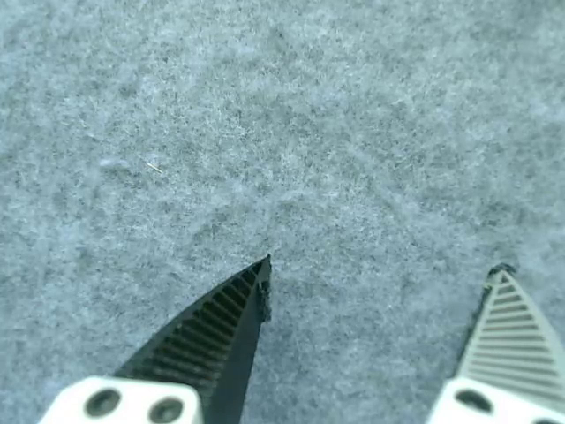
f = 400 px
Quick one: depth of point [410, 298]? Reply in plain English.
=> The distance between the lens and point [410, 298] is 0.130m.
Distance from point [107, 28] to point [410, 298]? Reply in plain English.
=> The direct distance between point [410, 298] and point [107, 28] works out to 0.143m.
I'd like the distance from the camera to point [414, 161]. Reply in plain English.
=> The camera is separated from point [414, 161] by 0.132m.
